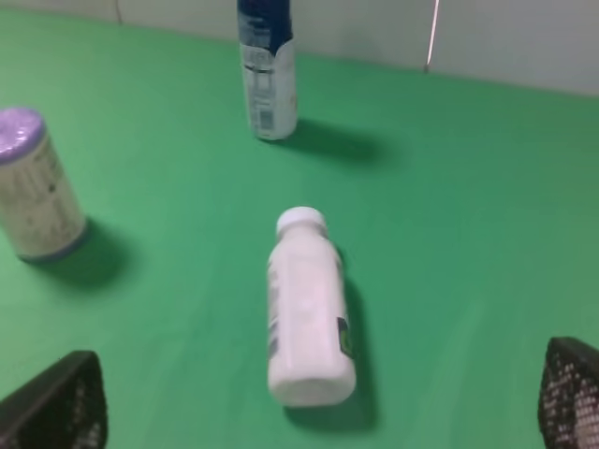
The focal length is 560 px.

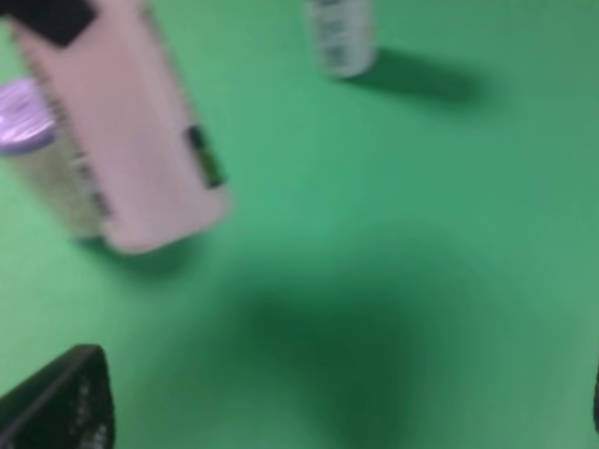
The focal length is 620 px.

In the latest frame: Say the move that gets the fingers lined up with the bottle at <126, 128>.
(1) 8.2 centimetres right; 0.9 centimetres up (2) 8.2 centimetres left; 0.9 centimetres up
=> (2)
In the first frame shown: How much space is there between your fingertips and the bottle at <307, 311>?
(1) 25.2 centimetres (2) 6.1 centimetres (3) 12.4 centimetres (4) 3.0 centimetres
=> (1)
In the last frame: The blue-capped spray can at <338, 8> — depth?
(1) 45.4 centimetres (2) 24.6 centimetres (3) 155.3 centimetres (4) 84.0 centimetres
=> (1)
